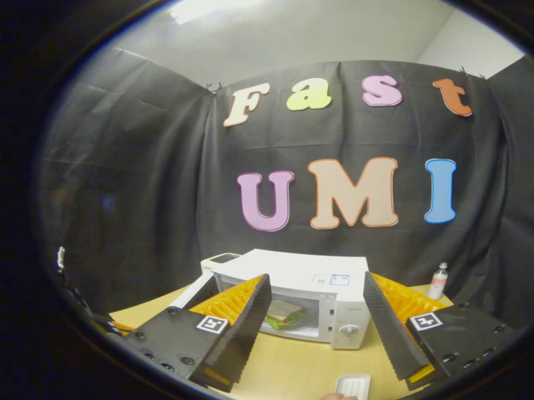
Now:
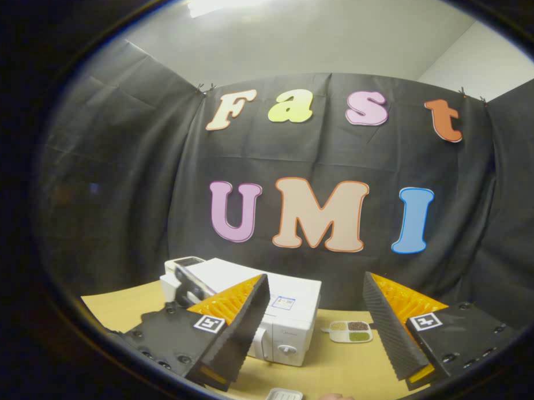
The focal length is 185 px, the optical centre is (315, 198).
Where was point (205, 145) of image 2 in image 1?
[225, 141]
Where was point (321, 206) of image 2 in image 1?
[355, 184]
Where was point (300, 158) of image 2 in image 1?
[327, 141]
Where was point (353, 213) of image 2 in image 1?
[385, 187]
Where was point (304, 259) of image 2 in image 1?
[343, 238]
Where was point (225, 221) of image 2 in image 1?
[258, 212]
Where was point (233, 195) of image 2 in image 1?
[264, 184]
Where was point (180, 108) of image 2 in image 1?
[192, 108]
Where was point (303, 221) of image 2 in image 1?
[338, 200]
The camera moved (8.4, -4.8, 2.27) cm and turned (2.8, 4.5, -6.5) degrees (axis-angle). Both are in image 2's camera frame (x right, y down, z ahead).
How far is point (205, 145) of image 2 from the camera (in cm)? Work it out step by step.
Match in image 1: (225, 141)
Lens distortion: too large to triangulate
Estimated depth ≈ 84.9 cm
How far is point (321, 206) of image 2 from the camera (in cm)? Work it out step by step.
Match in image 1: (355, 184)
Lens distortion: small
Without the rotation = (355, 184) rotated by (-2.8, -4.5, 6.5) degrees = (341, 197)
Disparity in x = 341 - 321 = 20 px
Pixels from centre = 341 - 315 = 26 px
Depth = (focal length * move right - pixels from centre * move ahead) / disparity = (185 * 8.4 - 26 * 2.27) / 20 = (1554 - 59.02) / 20 = 1494.98 / 20 = 74.7 cm
